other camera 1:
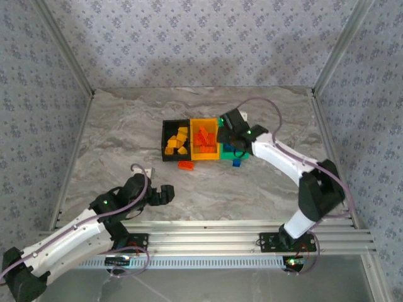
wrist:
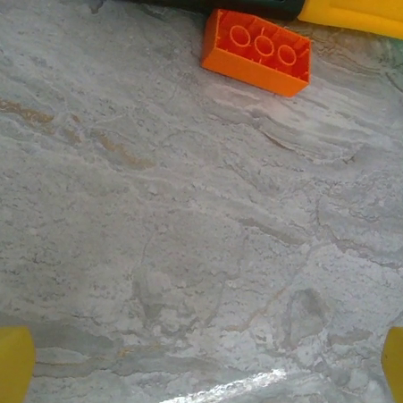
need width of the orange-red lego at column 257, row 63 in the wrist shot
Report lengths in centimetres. 3.7 cm
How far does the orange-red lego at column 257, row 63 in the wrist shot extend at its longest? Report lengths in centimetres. 6.8 cm
